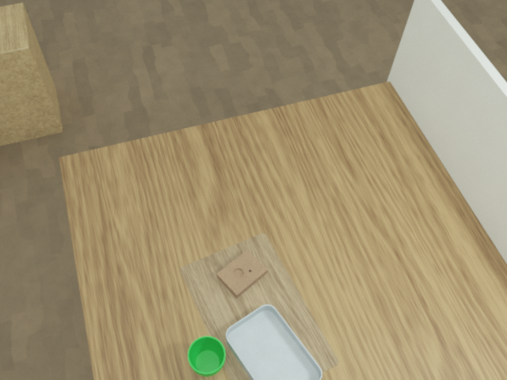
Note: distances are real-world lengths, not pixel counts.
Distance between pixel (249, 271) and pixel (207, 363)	8.1 inches
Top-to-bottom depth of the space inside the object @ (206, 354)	1.9 inches
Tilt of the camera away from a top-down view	33 degrees
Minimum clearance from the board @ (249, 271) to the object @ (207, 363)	4.3 inches
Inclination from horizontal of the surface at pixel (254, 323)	1 degree
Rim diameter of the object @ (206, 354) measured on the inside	2.5 inches
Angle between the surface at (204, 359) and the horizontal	0 degrees
